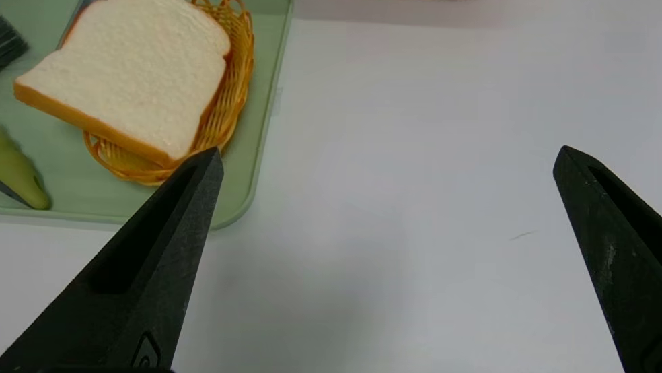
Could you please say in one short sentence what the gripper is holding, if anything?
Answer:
The gripper isn't holding anything.
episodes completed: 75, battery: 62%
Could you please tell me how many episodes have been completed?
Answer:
75 episodes
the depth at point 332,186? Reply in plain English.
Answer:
Estimated at 32.8 centimetres.
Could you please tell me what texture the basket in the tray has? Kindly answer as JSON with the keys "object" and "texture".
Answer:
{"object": "basket", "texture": "woven"}
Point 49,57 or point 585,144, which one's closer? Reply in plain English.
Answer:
Point 49,57 is nearer the lens.
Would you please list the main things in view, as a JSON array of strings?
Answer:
["slice of bread", "orange-yellow basket", "green tray", "green object with a dark tip", "white table", "black gripper fingers"]
